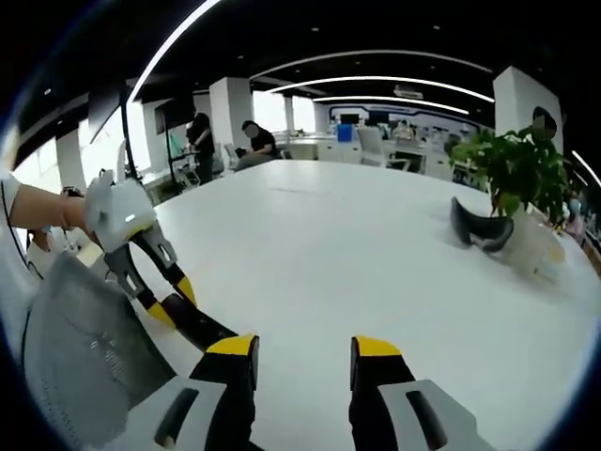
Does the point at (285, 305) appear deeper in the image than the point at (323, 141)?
No
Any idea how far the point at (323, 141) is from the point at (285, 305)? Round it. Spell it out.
Two hundred ninety-three centimetres
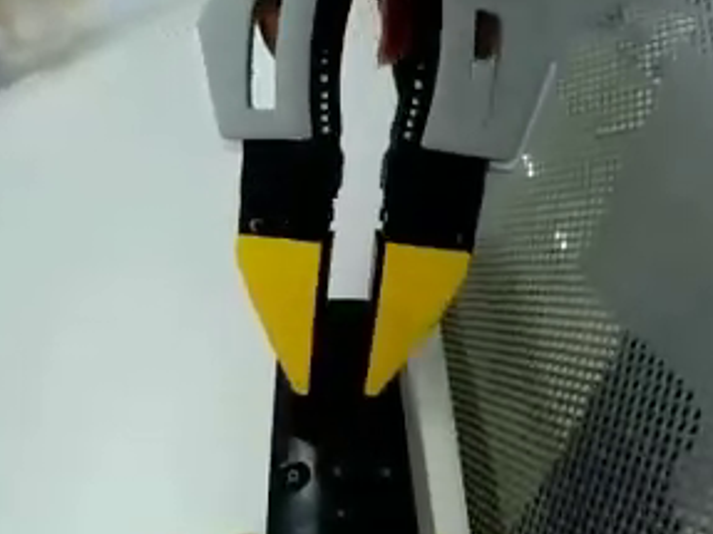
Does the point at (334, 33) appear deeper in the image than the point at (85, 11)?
No
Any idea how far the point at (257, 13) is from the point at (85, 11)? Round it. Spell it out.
Ninety-eight centimetres
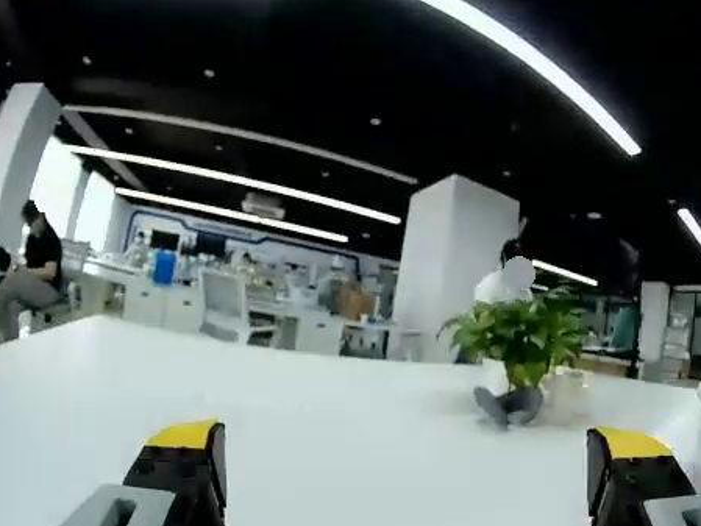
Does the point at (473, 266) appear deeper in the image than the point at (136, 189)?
No
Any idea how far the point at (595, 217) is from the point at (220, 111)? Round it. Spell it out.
Four hundred thirty-six centimetres
